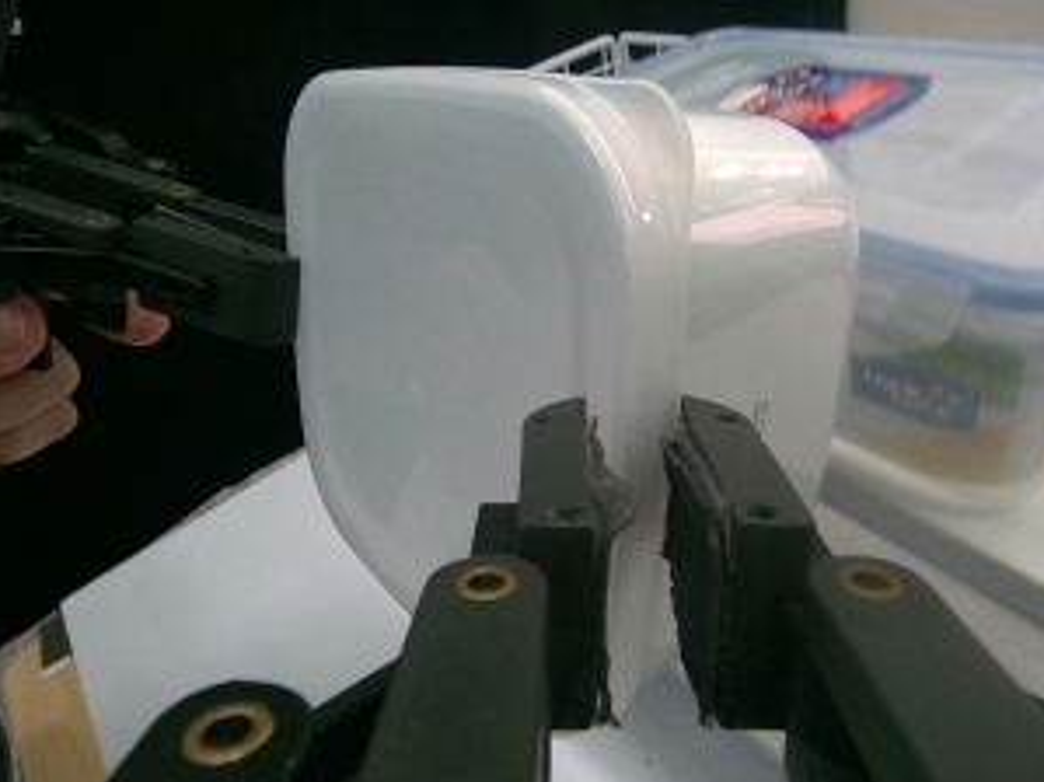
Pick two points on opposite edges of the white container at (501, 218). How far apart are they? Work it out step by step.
True size ~ 13.4 cm
Edges: (300, 368), (829, 406)
Size in pixels = sqrt((829 - 300)**2 + (406 - 368)**2) = 530 px
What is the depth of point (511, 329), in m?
0.139
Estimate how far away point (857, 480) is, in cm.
19.9
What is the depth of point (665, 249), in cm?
10.1
